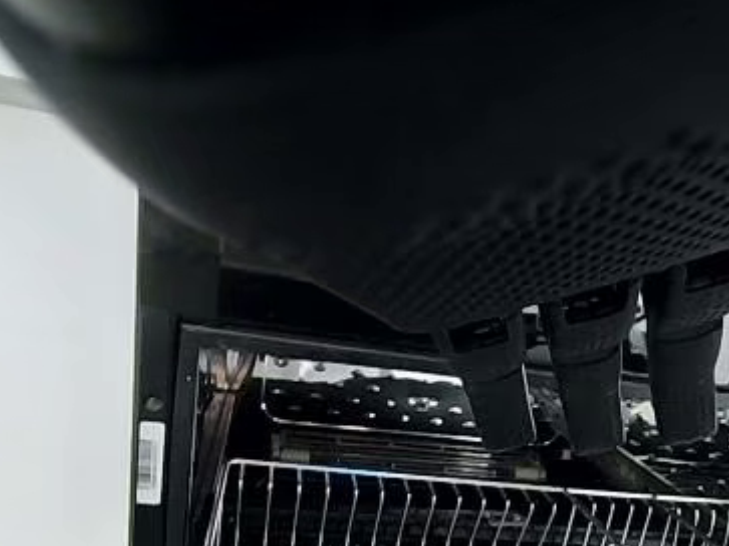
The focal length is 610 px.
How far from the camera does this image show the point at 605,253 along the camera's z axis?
0.08m

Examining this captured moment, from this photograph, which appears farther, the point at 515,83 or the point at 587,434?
the point at 587,434

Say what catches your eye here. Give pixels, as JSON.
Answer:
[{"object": "small white label", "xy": [149, 464]}]

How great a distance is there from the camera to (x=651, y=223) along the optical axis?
0.254ft

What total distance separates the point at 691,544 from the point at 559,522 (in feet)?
0.51

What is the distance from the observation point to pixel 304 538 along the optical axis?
22.57 inches

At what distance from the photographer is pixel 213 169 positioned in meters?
0.06

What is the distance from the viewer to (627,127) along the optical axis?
6.4cm

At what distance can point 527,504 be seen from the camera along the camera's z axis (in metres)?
0.61

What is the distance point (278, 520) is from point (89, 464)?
0.17 metres

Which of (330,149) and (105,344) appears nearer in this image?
(330,149)

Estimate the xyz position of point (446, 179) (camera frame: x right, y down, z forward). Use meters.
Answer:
(0.010, -0.011, 0.073)

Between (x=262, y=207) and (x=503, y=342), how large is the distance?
82 millimetres

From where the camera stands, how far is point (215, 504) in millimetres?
522

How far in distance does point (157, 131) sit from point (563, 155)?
41 millimetres

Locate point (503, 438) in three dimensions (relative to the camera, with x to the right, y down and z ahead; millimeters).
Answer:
(39, 46, 162)

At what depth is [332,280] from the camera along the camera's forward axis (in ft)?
0.27

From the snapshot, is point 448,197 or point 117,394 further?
point 117,394
